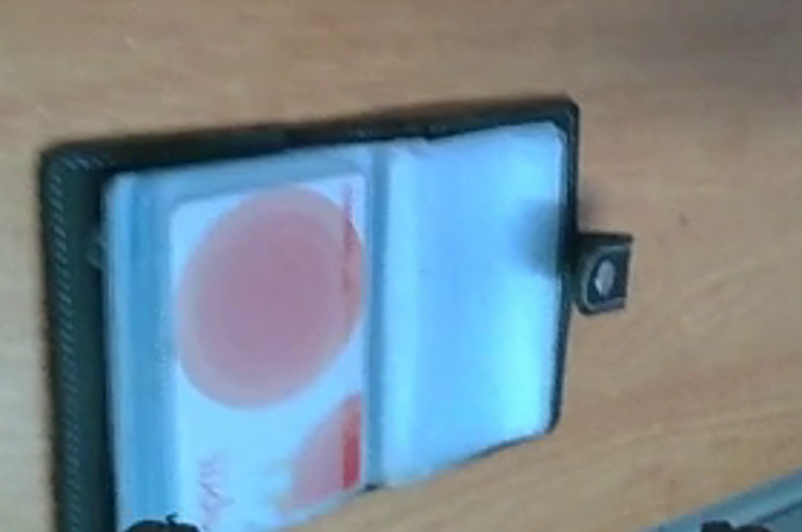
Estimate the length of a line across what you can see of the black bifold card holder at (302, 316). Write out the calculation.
True size ≈ 9.7 cm
Edges: (319, 125), (353, 492)
Apparent size = √((353 − 319)² + (492 − 125)²) = 369 px
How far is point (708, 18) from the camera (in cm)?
36.0
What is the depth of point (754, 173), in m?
0.394
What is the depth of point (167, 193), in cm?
24.2
